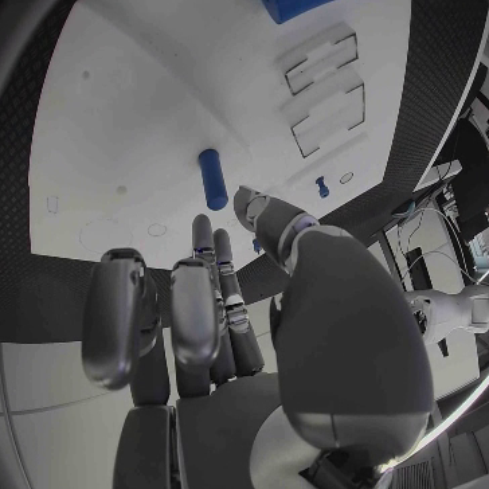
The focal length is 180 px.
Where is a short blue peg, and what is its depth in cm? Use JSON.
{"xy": [212, 178], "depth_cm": 12.2}
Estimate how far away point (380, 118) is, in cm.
15.2
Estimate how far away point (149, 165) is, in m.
0.120
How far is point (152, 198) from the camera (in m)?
0.149
